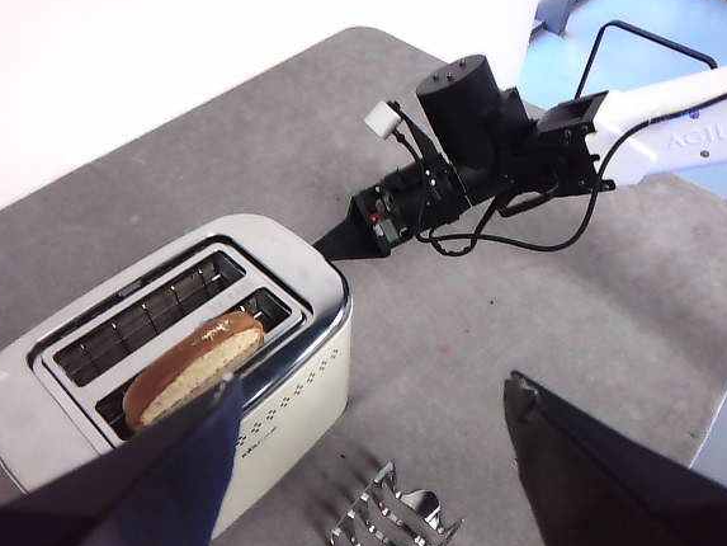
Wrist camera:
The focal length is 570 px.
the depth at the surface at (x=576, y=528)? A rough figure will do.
about 10 cm
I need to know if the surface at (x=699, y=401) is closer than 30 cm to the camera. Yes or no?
no
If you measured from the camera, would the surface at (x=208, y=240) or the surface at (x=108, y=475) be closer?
the surface at (x=108, y=475)
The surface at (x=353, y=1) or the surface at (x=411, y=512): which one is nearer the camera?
the surface at (x=411, y=512)
